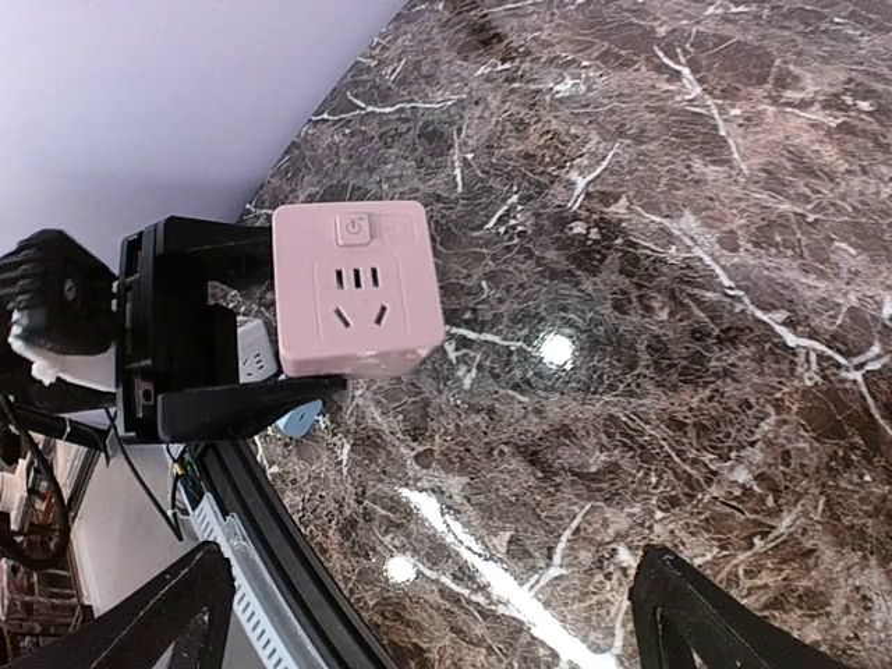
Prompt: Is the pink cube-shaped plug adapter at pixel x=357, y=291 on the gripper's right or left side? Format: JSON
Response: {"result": "left"}

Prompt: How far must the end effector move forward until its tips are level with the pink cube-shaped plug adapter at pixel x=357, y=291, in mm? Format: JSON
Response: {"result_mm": 94}

